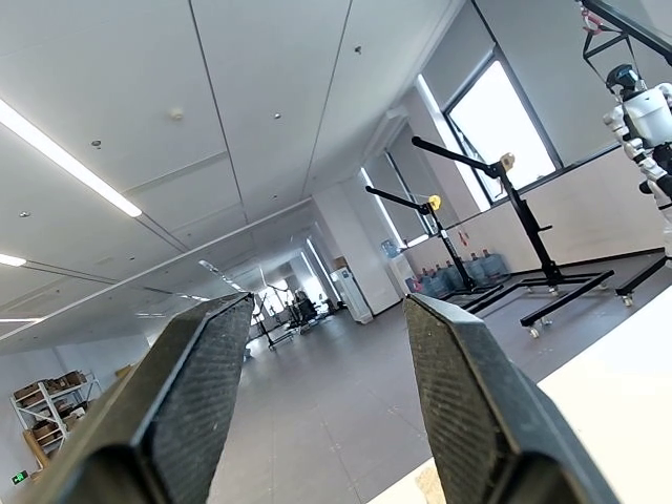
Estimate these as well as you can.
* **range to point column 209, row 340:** 72 millimetres.
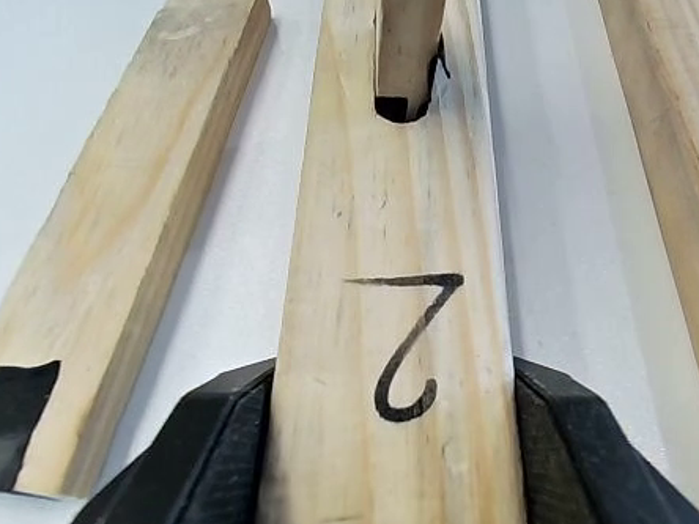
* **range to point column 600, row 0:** 169 millimetres.
